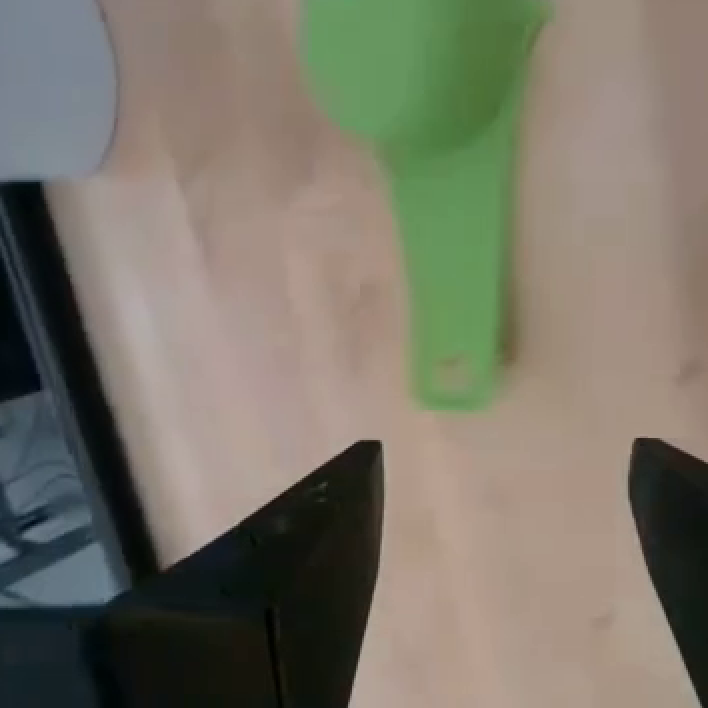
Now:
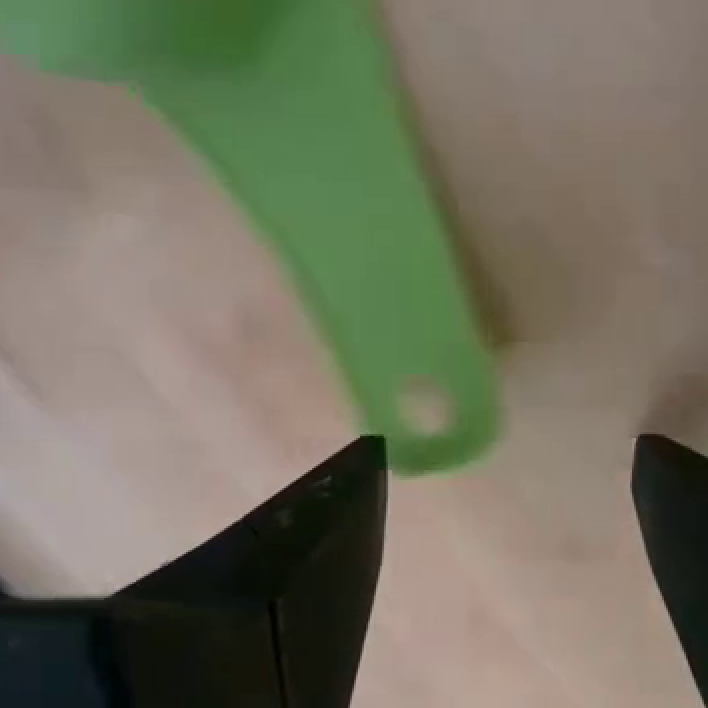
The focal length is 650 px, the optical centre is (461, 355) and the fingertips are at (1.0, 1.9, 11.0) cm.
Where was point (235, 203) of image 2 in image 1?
[391, 221]
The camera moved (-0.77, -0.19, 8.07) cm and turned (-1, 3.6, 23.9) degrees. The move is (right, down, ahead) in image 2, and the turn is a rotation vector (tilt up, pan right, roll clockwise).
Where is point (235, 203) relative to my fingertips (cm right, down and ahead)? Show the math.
Match in image 1: (391, 221)
Lens distortion: small
With the camera's turn undone = (391, 221) rotated by (1, -3.6, -23.9) degrees = (299, 257)
Disparity in x = 299 - 235 = 64 px
Pixels from centre = 299 - 461 = -162 px
Depth = (focal length * move right - pixels from centre * move ahead) / disparity = (650 * (-0.77) - (-162) * 8.07) / 64 = (-500.5 - (-1307.34)) / 64 = 806.84 / 64 = 12.6 cm
Right of the camera = (x - centre x) * depth / focal length = (235 - 461) * 12.6 / 650 = -4.4 cm
Down from the camera = (y - centre y) * depth / focal length = (203 - 355) * 12.6 / 650 = -2.9 cm
Offset = (right, down, depth) - fingertips = (-4.4, -2.9, 12.6) - (1.0, 1.9, 11.0) = (-5.4, -4.8, 1.6) cm
If I closed now, would that point be between the fingertips? no
